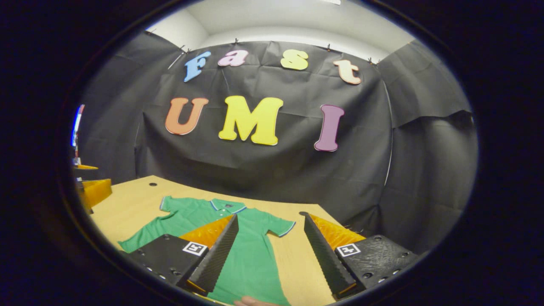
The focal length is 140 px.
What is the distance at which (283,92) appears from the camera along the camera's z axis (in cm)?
72.9

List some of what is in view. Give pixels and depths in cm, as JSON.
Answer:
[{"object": "shirt", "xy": [253, 250], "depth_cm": 29.2}, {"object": "bare table", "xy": [293, 255], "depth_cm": 29.2}]

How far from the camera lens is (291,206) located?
68.5cm

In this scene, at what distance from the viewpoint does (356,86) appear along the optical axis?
2.233 ft

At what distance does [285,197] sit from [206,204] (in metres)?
0.447

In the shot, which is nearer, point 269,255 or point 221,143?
point 269,255

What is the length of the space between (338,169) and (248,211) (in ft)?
1.818

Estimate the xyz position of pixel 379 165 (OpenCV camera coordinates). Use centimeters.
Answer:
(65.3, 6.3, 64.1)

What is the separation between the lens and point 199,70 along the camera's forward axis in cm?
72.5

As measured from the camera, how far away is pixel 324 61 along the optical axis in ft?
2.332

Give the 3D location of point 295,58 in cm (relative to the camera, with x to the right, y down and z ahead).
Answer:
(15.6, -78.9, 71.1)

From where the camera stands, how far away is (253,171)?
2.474 ft

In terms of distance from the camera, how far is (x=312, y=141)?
0.730 metres

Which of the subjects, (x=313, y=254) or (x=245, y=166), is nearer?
(x=313, y=254)

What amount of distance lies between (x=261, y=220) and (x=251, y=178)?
0.322m

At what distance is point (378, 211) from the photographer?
60.0cm

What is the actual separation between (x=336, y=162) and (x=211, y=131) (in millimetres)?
773

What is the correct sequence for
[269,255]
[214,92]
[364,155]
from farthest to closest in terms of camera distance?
[214,92] → [364,155] → [269,255]
